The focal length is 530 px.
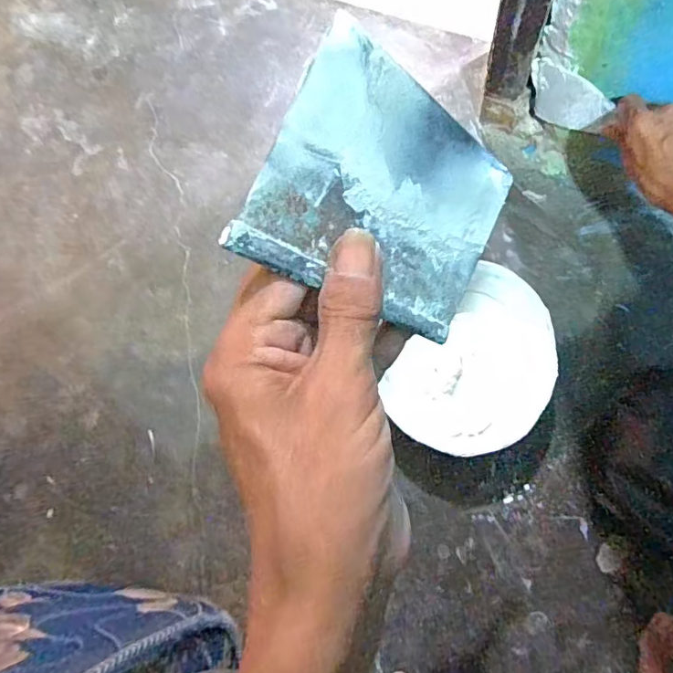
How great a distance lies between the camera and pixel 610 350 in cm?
56.2

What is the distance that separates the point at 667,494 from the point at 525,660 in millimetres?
217

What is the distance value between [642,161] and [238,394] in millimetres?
429

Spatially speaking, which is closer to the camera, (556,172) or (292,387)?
(292,387)

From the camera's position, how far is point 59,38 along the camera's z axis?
739mm

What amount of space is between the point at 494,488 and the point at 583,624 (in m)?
0.153

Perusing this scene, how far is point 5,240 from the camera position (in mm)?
708

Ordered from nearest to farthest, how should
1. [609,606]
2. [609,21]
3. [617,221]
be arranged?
1. [609,21]
2. [609,606]
3. [617,221]

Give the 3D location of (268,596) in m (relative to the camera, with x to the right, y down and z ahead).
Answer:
(-0.018, 0.076, 0.173)

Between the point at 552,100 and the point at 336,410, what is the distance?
0.498 meters

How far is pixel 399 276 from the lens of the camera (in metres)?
0.225

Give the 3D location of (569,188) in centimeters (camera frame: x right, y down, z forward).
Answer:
(28.5, -18.1, 60.0)

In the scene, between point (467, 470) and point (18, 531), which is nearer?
point (467, 470)

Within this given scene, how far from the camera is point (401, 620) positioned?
563 mm

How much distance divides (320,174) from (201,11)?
2.208ft

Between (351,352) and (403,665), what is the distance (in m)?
0.495

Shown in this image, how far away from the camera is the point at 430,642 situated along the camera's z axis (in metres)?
0.558

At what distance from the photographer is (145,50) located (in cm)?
71.5

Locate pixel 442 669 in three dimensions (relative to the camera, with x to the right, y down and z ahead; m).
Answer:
(0.111, 0.325, 0.552)

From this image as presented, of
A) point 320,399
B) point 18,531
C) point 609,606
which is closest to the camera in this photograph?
point 320,399

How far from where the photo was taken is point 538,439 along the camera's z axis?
0.563 meters

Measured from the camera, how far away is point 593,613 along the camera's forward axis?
53.2cm

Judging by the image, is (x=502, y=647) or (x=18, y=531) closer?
(x=502, y=647)
